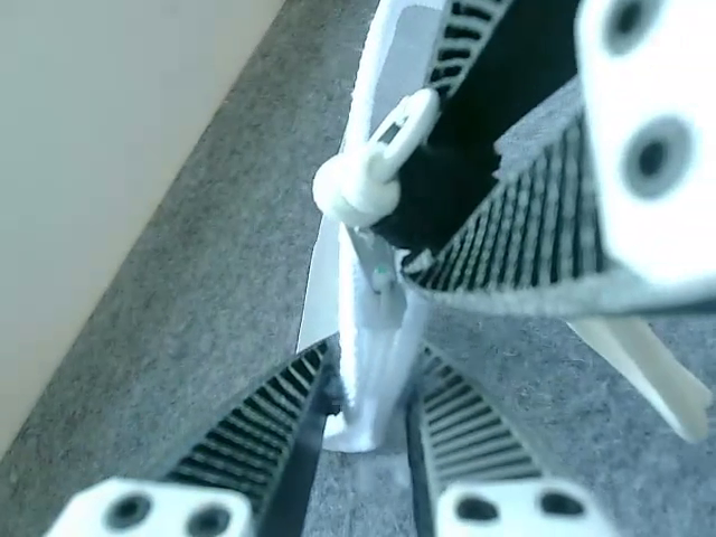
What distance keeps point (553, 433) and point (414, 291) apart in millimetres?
173

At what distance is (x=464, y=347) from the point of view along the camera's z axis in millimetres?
263

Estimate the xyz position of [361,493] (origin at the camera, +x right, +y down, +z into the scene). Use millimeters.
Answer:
(3, 112, 250)

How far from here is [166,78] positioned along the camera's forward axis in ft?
1.462

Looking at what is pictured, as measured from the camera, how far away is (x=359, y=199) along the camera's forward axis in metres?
0.076

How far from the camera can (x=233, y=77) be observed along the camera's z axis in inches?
19.35

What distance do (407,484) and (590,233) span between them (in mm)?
221

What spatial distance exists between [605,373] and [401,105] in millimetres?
186

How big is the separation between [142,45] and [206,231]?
16.8 cm

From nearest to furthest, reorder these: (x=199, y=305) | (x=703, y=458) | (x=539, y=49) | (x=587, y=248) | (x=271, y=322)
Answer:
(x=587, y=248)
(x=539, y=49)
(x=703, y=458)
(x=271, y=322)
(x=199, y=305)

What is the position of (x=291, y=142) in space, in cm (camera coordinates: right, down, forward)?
(-5.2, -9.9, 40.4)

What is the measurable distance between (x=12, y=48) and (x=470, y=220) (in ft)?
1.365

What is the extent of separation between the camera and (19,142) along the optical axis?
375 mm

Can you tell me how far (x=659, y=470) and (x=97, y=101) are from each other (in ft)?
1.456

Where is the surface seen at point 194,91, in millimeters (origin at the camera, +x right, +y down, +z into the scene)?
(-150, -161, 467)

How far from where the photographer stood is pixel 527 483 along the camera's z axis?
0.241 ft

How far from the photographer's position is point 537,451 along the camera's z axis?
0.081 metres

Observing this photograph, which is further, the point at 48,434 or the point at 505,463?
the point at 48,434

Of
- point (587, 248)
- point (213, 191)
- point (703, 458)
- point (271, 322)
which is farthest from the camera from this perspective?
point (213, 191)

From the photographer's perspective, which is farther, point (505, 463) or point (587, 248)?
point (505, 463)

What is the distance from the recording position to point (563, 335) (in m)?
0.241

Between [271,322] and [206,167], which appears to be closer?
[271,322]

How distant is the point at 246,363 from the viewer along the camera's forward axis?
0.325 m
